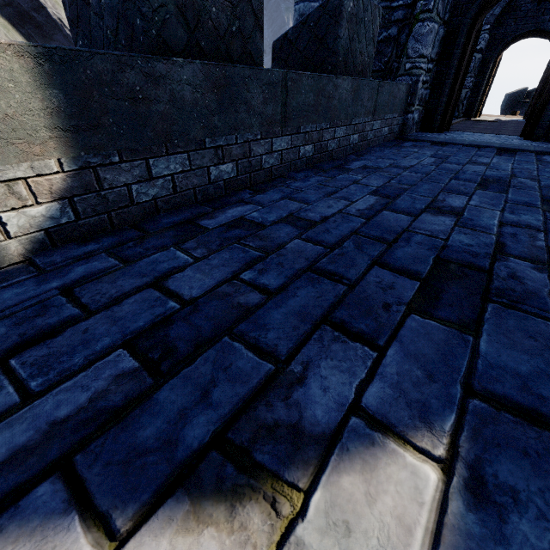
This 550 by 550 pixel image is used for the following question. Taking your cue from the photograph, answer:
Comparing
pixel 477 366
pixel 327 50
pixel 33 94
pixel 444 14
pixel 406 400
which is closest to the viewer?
pixel 406 400

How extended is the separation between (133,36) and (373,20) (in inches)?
161

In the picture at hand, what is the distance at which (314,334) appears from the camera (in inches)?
46.5

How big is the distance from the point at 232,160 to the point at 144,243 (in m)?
1.30

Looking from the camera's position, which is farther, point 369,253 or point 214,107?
point 214,107

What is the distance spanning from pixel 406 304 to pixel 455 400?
528 mm

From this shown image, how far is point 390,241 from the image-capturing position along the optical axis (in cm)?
197

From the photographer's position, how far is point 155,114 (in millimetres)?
1958

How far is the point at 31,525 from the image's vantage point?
2.15 feet

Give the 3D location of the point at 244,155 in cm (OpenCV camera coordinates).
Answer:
(-31, -121, 278)

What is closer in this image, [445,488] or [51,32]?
[445,488]

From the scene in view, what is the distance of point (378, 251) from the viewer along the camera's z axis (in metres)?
1.80

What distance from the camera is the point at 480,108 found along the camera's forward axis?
1197 cm

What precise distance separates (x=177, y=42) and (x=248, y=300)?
221cm

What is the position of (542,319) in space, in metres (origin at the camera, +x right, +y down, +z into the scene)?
(1.22, 0.20, 1.26)

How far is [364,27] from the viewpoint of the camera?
4.21 metres

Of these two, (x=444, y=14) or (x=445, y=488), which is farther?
(x=444, y=14)

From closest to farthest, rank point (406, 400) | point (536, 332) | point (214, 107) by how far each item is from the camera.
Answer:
1. point (406, 400)
2. point (536, 332)
3. point (214, 107)

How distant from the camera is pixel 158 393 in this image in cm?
93

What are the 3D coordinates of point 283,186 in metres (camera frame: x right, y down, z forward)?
(0.09, -0.96, 2.99)

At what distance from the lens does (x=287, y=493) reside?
73 cm

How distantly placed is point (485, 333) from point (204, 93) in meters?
2.47

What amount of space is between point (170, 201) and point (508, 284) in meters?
2.39
